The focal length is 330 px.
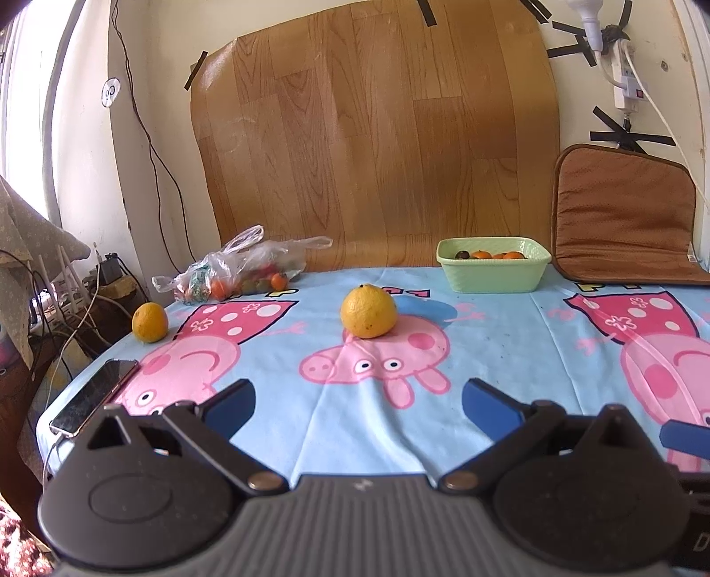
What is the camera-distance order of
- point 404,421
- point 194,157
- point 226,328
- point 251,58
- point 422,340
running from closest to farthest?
point 404,421
point 422,340
point 226,328
point 251,58
point 194,157

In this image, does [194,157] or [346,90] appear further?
[194,157]

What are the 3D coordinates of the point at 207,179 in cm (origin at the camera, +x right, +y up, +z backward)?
(-36.8, 29.8, -67.9)

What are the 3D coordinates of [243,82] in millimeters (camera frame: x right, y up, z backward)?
(-252, 467, -547)

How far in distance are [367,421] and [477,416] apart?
155 millimetres

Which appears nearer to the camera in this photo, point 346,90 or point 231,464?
point 231,464

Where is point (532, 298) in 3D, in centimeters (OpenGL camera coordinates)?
(23.3, 0.9, -41.5)

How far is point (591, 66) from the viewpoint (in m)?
0.385

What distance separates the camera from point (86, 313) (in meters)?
0.539

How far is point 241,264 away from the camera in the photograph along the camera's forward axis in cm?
57.1

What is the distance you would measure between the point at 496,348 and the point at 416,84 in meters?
0.469

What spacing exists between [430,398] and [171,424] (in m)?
0.231

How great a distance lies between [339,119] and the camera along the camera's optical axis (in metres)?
0.555

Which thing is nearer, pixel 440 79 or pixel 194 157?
pixel 440 79

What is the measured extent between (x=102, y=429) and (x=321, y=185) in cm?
62.6

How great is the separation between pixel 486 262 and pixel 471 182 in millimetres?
218

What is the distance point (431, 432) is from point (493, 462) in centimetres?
18.8

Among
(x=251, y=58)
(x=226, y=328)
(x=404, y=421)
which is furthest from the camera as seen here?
(x=251, y=58)

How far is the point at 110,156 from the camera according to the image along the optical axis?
0.545 meters

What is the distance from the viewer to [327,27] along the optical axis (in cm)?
46.7

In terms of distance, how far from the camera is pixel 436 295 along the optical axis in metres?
0.470

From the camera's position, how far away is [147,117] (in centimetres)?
60.5

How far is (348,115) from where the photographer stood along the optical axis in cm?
54.8
